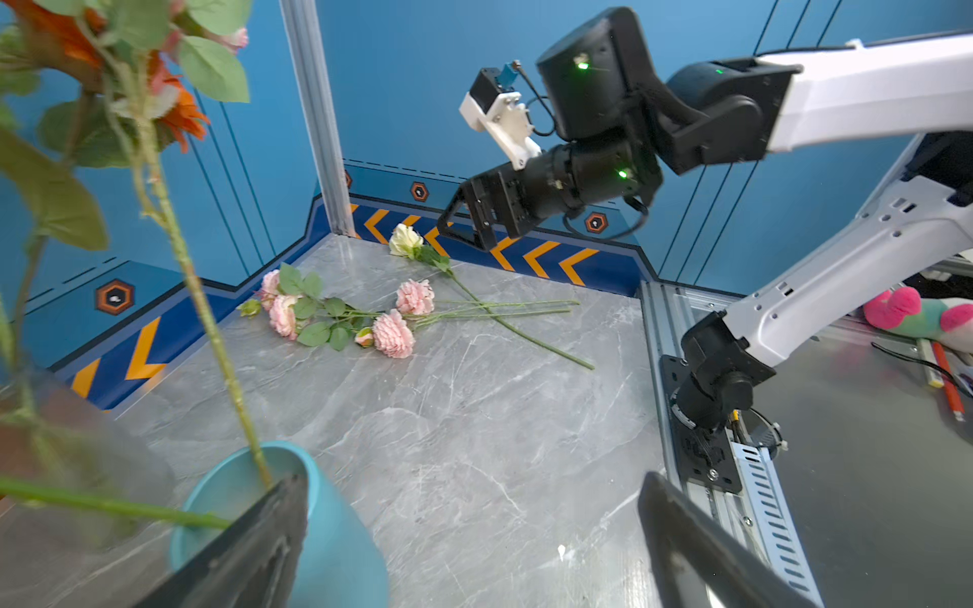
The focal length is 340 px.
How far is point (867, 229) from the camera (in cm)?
32.1
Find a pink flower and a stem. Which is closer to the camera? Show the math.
Pink flower: pixel (390, 330), depth: about 52.2 cm
Stem: pixel (170, 514), depth: about 17.4 cm
Compare the depths: 17.4 < 52.2
Answer: stem
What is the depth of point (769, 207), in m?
0.604
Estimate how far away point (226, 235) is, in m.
0.602
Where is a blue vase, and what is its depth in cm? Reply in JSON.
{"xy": [342, 575], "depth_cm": 22.1}
